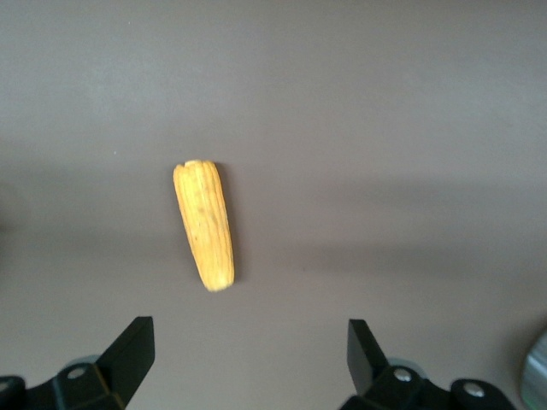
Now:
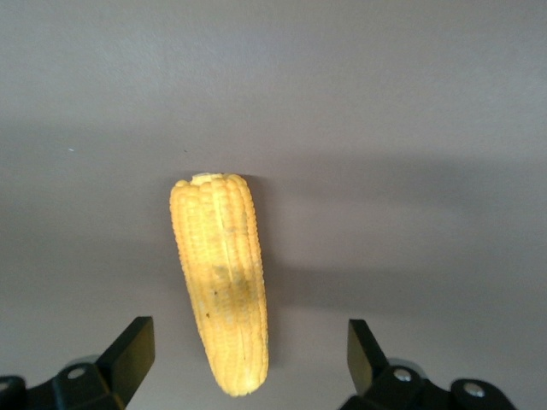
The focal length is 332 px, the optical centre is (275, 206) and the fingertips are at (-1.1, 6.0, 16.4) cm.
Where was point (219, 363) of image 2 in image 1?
[203, 268]
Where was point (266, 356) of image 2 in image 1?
[231, 266]
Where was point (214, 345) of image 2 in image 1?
[200, 257]
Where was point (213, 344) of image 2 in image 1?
[199, 257]
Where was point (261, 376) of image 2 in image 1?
[229, 277]
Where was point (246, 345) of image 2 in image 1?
[218, 256]
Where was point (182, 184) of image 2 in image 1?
[179, 167]
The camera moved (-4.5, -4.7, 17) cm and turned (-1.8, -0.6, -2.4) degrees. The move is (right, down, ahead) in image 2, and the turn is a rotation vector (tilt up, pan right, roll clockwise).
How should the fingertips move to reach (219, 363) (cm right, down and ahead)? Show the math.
Match in image 1: (203, 268)
Lens distortion: small
Corrected for the turn = (203, 268) rotated by (1.8, 0.6, 2.4) degrees = (205, 254)
Parallax in y = 254 - 363 = -109 px
Pixels from centre = 254 - 206 = 48 px
Depth = (focal length × move down - pixels from centre × move ahead) / parallax = (332 × (-4.7) - 48 × 17) / (-109) = (-1560.4 - 816) / (-109) = -2376.4 / (-109) = 21.8 cm
Right of the camera = (x - centre x) × depth / focal length = (219 - 275) × 21.8 / 332 = -3.7 cm
Down from the camera = (y - centre y) × depth / focal length = (363 - 206) × 21.8 / 332 = 10.3 cm
From the fingertips = (right, down, depth) - fingertips = (-3.7, 10.3, 21.8) - (-1.1, 6.0, 16.4) = (-2.6, 4.3, 5.4) cm
Would closing now pinch that exact spot? no
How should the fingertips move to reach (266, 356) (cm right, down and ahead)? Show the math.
Match in image 1: (231, 266)
Lens distortion: small
Corrected for the turn = (231, 266) rotated by (1.8, 0.6, 2.4) degrees = (233, 253)
Parallax in y = 253 - 356 = -103 px
Pixels from centre = 253 - 206 = 47 px
Depth = (focal length × move down - pixels from centre × move ahead) / parallax = (332 × (-4.7) - 47 × 17) / (-103) = (-1560.4 - 799) / (-103) = -2359.4 / (-103) = 22.9 cm
Right of the camera ≈ -0.7 cm
Down from the camera ≈ 10.5 cm
From the fingertips = (right, down, depth) - fingertips = (-0.7, 10.5, 22.9) - (-1.1, 6.0, 16.4) = (0.4, 4.5, 6.5) cm
Would closing now pinch that exact spot? no
